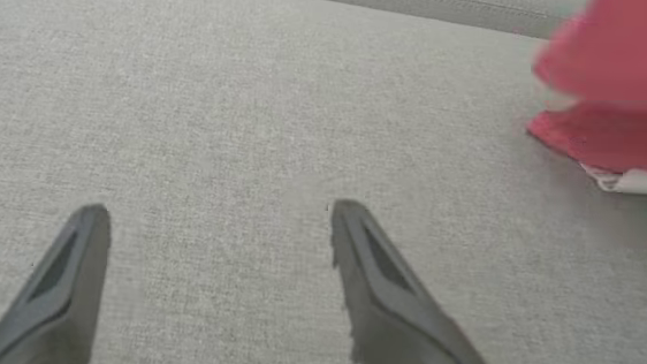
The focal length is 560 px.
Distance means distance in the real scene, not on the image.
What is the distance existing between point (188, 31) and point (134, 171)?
0.14 metres

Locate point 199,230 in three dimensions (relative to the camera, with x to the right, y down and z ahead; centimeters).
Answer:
(-4.7, 1.9, 21.3)

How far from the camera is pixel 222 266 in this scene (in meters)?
0.20

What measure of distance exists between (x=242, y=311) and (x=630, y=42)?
0.621ft

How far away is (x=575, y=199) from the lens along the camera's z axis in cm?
28.4

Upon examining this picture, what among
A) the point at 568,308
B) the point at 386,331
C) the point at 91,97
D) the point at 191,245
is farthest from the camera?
the point at 91,97

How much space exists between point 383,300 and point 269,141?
0.607 ft

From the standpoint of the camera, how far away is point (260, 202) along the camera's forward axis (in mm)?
232

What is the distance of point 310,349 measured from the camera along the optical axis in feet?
0.62

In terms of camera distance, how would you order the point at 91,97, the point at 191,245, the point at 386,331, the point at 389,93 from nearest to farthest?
the point at 386,331
the point at 191,245
the point at 91,97
the point at 389,93

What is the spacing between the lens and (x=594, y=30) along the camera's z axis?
0.26 meters

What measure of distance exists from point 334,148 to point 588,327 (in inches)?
4.84

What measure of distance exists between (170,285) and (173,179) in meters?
0.05

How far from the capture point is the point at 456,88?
0.34 meters

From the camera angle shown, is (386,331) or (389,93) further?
(389,93)

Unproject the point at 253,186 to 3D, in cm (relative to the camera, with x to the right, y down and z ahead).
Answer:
(-3.0, 0.2, 23.7)

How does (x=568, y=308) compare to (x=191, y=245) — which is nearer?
(x=191, y=245)

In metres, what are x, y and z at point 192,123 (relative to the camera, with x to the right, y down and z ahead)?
(-0.061, -0.027, 0.258)

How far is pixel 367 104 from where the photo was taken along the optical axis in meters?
0.31

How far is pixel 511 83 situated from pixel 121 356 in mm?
288

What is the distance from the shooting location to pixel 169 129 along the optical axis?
0.25 m

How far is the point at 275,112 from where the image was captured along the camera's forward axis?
281 mm

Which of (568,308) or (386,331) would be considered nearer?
(386,331)
